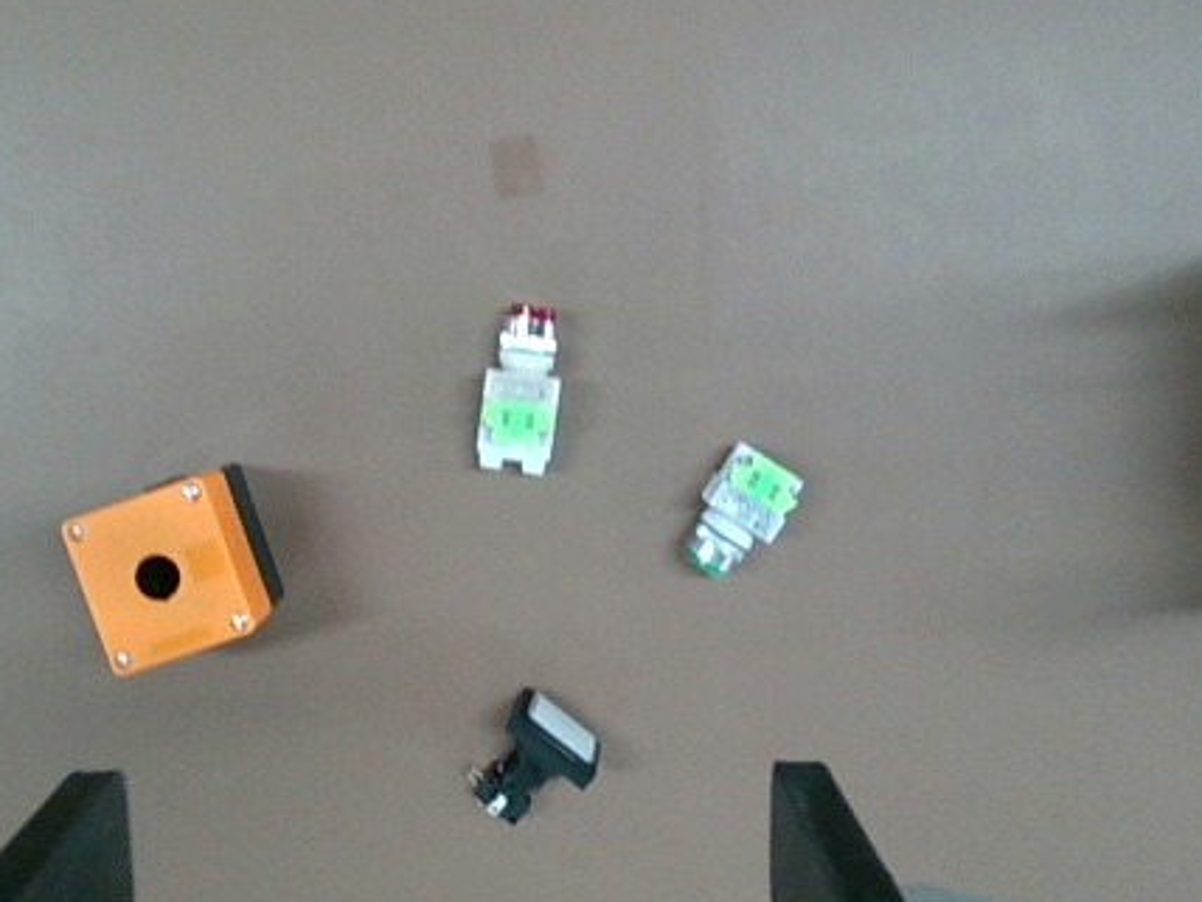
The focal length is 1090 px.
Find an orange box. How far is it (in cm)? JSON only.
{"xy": [175, 571], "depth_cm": 52.1}
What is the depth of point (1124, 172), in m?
0.554
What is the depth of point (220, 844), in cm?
57.8
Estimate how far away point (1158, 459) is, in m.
0.561
